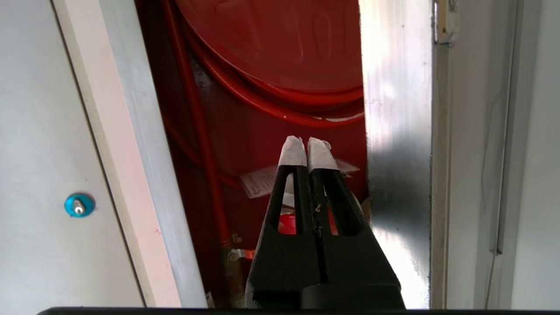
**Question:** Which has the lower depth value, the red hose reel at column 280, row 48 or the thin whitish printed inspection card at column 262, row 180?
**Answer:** the red hose reel

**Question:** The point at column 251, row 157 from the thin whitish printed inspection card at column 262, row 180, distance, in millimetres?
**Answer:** roughly 89 millimetres

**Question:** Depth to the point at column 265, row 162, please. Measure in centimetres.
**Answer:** roughly 59.1 centimetres

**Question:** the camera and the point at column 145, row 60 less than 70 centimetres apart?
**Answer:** yep

